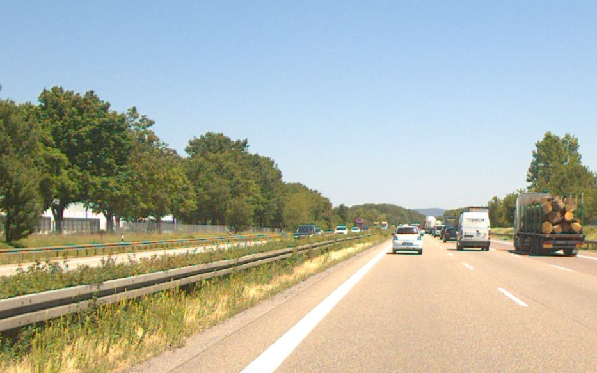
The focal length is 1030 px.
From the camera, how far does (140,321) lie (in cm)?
1301

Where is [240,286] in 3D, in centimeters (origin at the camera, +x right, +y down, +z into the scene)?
(-118, 198, 2177)

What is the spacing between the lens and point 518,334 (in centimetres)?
1458

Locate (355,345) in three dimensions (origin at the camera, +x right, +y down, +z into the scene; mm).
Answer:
(739, 1966, 13413)

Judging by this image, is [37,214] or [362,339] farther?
[37,214]

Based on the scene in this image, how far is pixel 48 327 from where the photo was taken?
11896 mm

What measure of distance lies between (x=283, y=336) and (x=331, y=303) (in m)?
5.87

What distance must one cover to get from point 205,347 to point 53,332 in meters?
3.90

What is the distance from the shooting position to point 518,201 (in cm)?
7063

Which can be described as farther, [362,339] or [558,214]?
[558,214]

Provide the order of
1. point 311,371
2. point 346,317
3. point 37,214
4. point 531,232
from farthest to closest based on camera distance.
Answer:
1. point 37,214
2. point 531,232
3. point 346,317
4. point 311,371

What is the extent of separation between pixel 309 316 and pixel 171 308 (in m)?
3.48

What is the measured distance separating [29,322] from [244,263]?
14521 millimetres

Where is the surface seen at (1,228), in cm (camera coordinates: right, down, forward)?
(-1827, 255, 6704)

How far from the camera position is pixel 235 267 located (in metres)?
24.0

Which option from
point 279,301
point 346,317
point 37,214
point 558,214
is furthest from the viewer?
point 37,214

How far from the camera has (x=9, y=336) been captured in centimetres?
1091

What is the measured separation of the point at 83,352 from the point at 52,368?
1.20 m

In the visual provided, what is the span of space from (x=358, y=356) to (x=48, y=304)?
3535mm

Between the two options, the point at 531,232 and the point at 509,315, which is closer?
the point at 509,315

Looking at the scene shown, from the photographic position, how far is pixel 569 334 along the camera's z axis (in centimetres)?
1458

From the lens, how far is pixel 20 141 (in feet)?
240

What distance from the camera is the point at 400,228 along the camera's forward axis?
5607 centimetres
